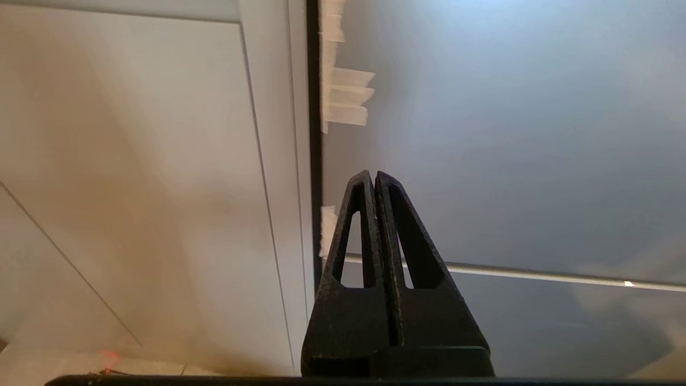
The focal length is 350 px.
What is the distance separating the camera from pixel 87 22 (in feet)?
1.20

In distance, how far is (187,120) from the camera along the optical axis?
43.2 centimetres

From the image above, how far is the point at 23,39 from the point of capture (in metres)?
0.38

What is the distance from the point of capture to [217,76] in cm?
39.0

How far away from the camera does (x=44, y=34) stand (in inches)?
14.54

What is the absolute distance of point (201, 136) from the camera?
17.64 inches

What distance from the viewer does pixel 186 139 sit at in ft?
1.49

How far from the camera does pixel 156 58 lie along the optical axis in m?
0.37

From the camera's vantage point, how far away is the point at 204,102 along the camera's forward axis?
413 millimetres
